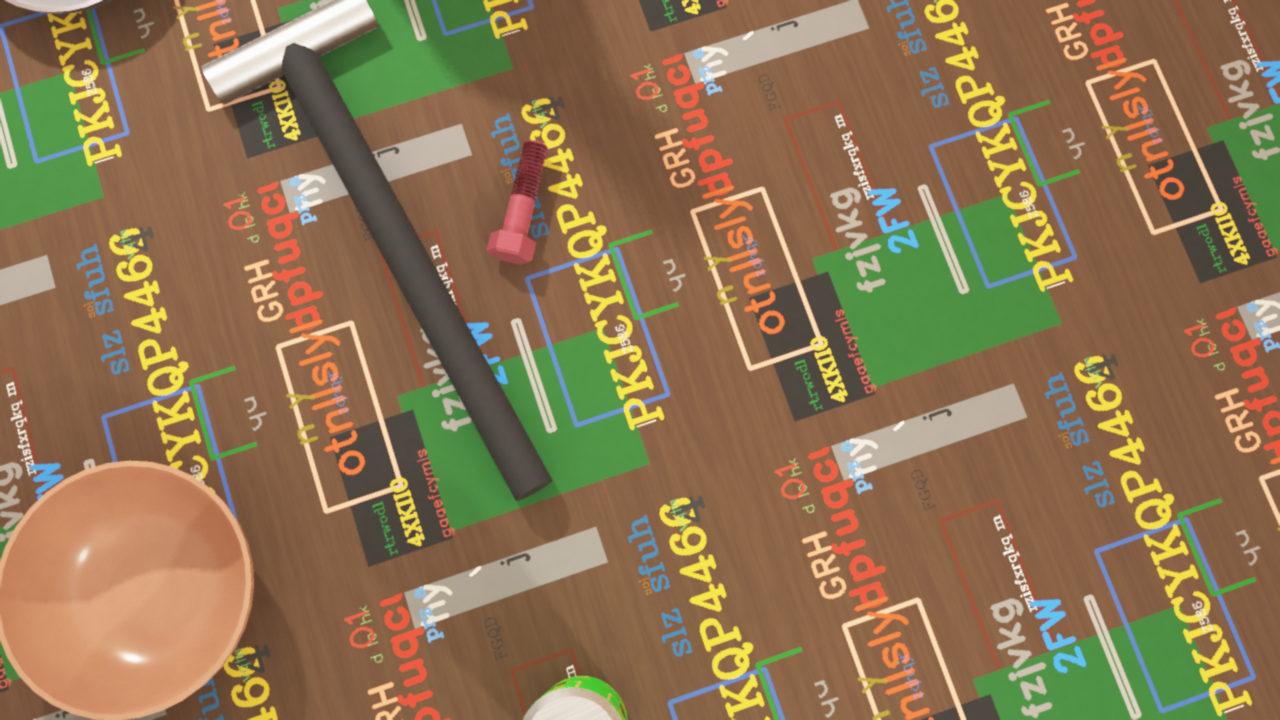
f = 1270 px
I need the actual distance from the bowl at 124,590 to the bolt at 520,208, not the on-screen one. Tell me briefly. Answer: It comes to 32.6 cm.
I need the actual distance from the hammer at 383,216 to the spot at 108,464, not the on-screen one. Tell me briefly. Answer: Looks like 21.3 cm.
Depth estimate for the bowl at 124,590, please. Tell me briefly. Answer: Depth: 75.0 cm.
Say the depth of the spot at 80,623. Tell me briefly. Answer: I'd estimate 74.0 cm.
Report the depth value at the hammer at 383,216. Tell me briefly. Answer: 77.5 cm or so.
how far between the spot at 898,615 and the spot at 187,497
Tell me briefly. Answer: I get 42.3 cm.
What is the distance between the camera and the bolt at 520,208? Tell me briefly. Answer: Roughly 78.2 cm from the viewpoint.
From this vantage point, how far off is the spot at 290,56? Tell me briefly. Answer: The camera is 79.5 cm from the spot at 290,56.
